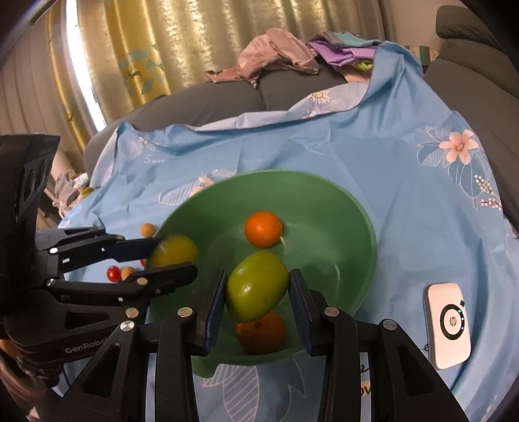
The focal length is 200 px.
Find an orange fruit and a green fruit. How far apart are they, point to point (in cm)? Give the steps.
Orange fruit: at (263, 227), depth ≈ 22.9 cm
Green fruit: at (258, 281), depth ≈ 10.2 cm
Offset across the image ≈ 2.6 cm
Depth offset = 22.9 - 10.2 = 12.7 cm
Straight-line distance = √(offset across the image² + depth offset²) = √(2.6² + 12.7²) = 13.0 cm
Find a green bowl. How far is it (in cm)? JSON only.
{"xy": [328, 239], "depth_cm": 21.5}
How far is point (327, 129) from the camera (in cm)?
41.7
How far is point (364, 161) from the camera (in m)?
0.36
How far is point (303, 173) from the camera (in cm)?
21.6
